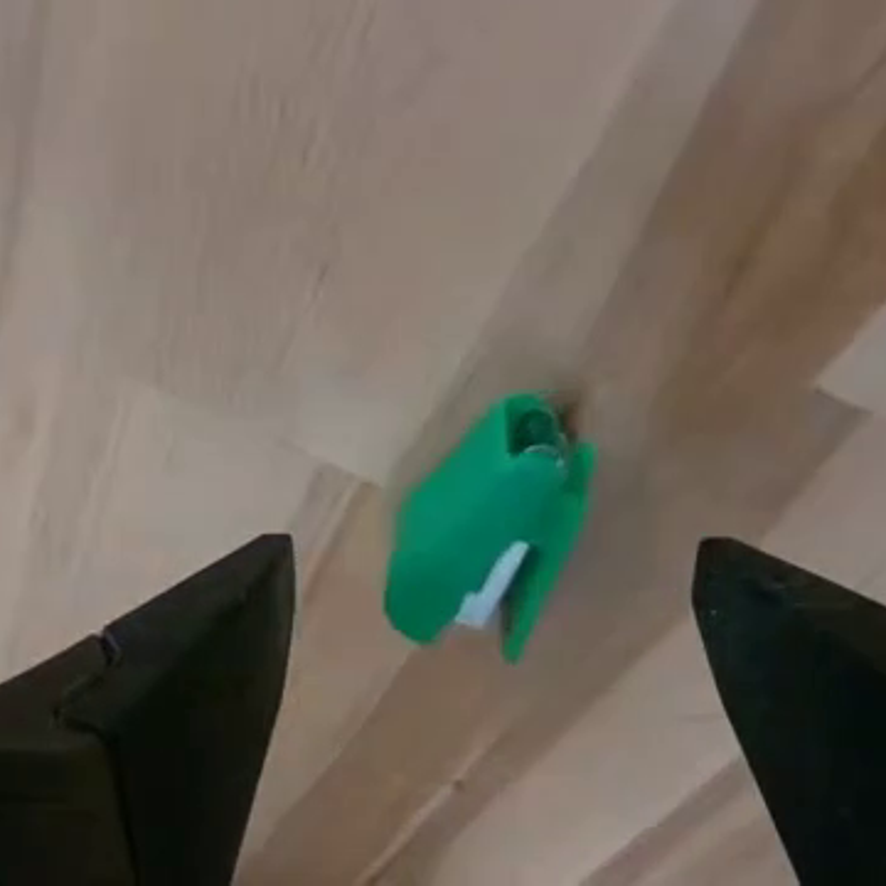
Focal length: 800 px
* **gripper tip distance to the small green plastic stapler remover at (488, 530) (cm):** 0.8
